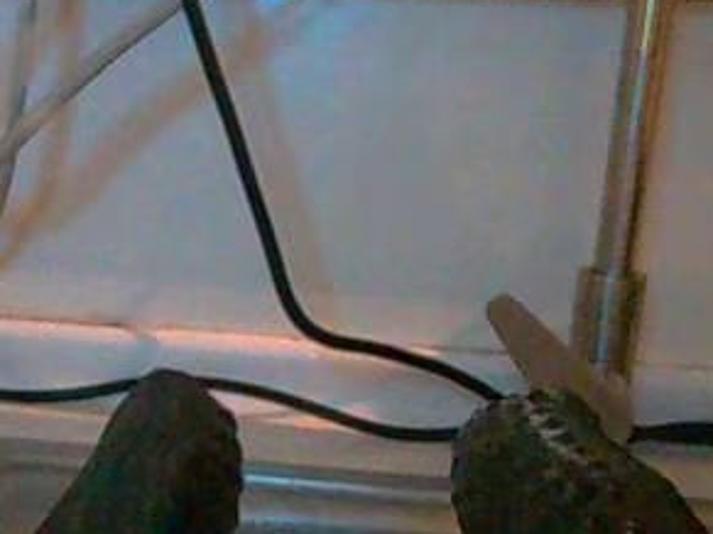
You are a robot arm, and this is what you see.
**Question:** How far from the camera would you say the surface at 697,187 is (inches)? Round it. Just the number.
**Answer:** 17

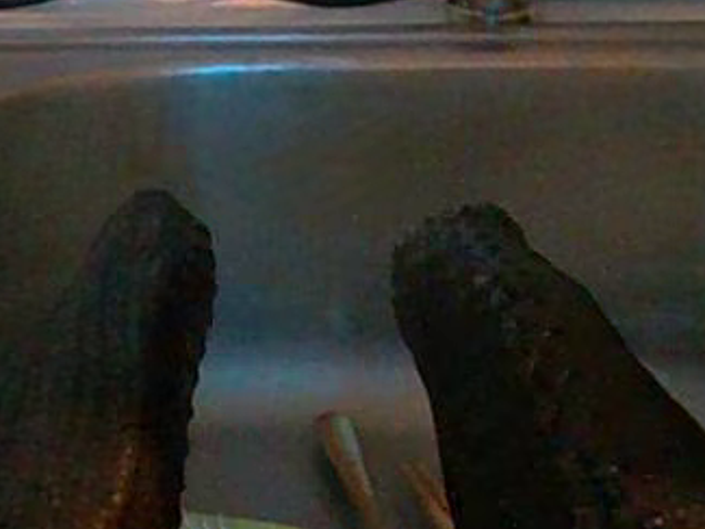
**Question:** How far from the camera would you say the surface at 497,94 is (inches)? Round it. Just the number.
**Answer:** 15

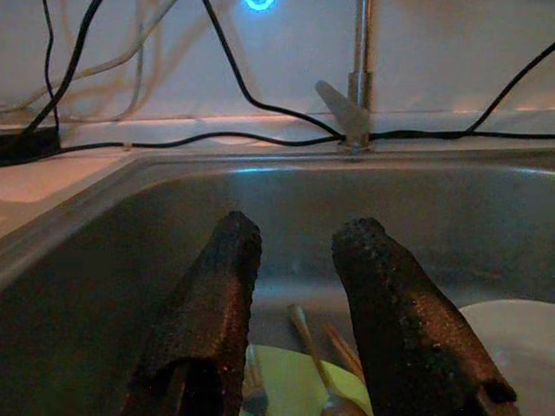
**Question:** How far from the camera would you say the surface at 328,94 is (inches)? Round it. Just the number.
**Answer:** 14

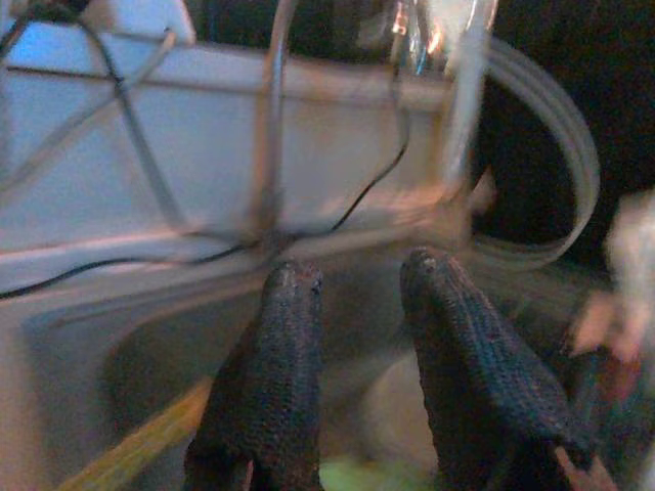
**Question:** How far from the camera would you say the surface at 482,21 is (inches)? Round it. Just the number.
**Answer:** 22

